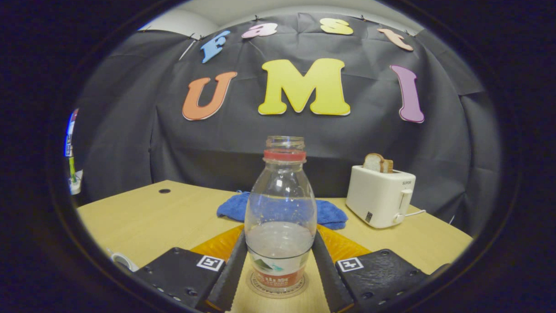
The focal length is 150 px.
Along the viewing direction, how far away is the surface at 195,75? Around 28.5 inches
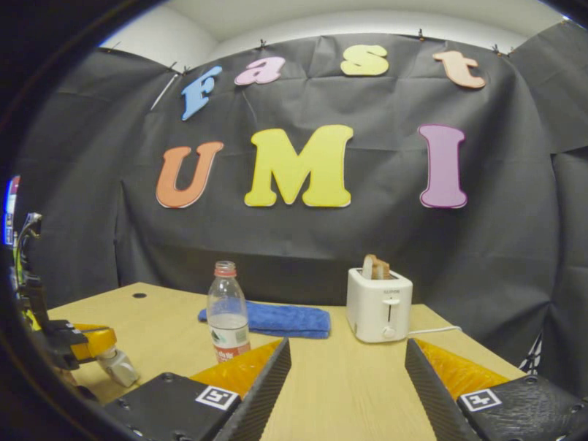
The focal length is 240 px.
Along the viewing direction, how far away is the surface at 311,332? Around 19.6 inches
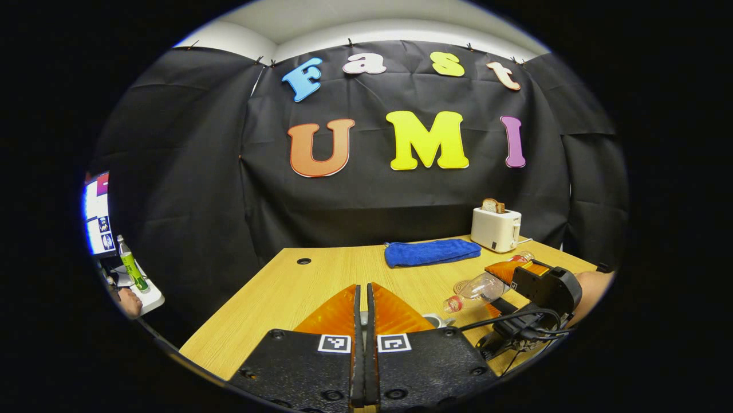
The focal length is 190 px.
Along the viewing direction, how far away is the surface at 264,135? Around 27.8 inches
